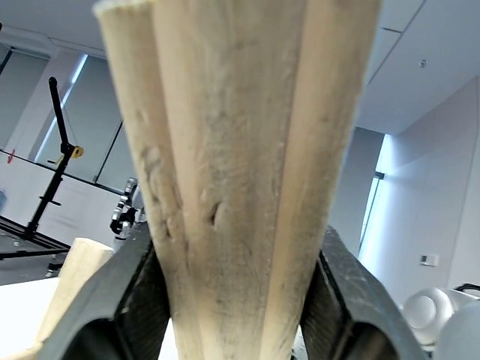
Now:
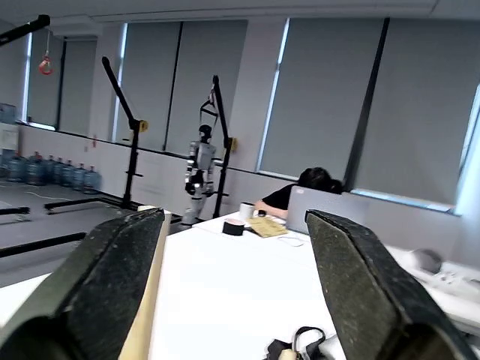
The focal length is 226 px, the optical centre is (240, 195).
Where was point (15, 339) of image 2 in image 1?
on the gripper
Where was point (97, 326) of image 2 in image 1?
on the gripper
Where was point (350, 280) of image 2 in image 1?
on the gripper
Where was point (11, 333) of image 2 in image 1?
on the gripper
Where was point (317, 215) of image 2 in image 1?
on the gripper
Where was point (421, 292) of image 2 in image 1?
on the gripper
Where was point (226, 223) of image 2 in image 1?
hidden
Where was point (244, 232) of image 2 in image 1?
hidden
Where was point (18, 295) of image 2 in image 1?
out of view
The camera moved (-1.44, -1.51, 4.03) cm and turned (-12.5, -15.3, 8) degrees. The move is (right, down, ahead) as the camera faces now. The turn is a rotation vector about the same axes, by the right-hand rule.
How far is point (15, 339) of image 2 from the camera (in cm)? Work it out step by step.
In image 1: it moves with the camera, so can't triangulate
Depth: about 4.0 cm
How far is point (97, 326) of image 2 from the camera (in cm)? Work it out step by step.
In image 1: it moves with the camera, so can't triangulate
Depth: about 5.5 cm
